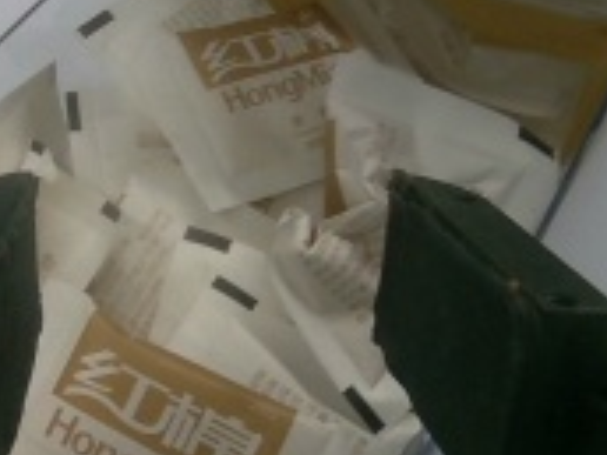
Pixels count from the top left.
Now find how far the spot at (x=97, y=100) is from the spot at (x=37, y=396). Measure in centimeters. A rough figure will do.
Close to 7 centimeters.
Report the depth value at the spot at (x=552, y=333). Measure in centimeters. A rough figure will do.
Looks like 8 centimeters.
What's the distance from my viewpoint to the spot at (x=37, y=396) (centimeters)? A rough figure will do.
That's 14 centimeters.
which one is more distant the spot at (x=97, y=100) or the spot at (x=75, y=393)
That's the spot at (x=97, y=100).
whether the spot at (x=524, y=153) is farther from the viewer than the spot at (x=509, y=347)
Yes.
